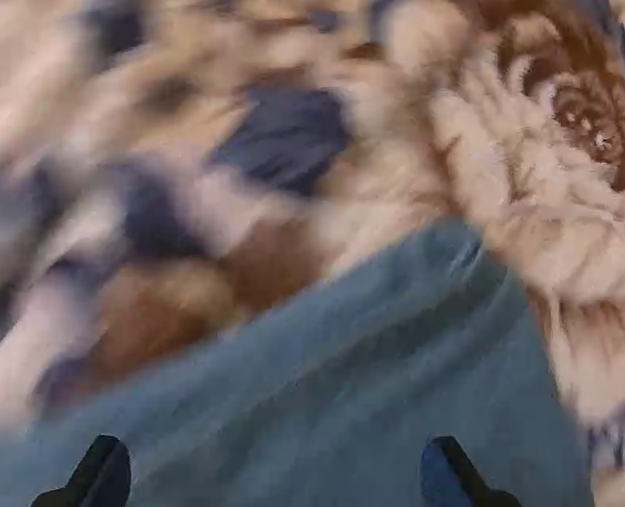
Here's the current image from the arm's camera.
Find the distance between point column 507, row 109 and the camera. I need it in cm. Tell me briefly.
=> Point column 507, row 109 has a depth from the camera of 19.6 centimeters.
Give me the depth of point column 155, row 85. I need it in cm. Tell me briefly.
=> The camera sees point column 155, row 85 at a depth of 16.8 centimeters.
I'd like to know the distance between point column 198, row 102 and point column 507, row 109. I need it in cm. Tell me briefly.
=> distance from point column 198, row 102 to point column 507, row 109 is roughly 12.9 centimeters
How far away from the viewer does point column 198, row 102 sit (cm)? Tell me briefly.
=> The camera sees point column 198, row 102 at a depth of 17.1 centimeters.
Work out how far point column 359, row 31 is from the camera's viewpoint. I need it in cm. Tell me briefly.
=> The depth of point column 359, row 31 is 18.6 centimeters.
